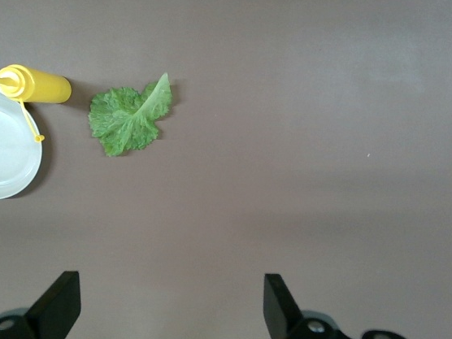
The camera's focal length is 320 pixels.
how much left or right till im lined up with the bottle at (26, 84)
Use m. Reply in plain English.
The left/right gap between the gripper fingers and the bottle at (26, 84) measures 0.207 m left.
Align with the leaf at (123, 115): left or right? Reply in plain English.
In this image, the leaf at (123, 115) sits on the gripper's left.
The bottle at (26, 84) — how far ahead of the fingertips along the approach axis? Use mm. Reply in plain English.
Counting only the direction the gripper points, the bottle at (26, 84) is ahead of the jaw tips by 262 mm.
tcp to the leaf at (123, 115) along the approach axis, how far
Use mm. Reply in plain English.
Along where the gripper points, the separation between its tips and the leaf at (123, 115) is 387 mm.
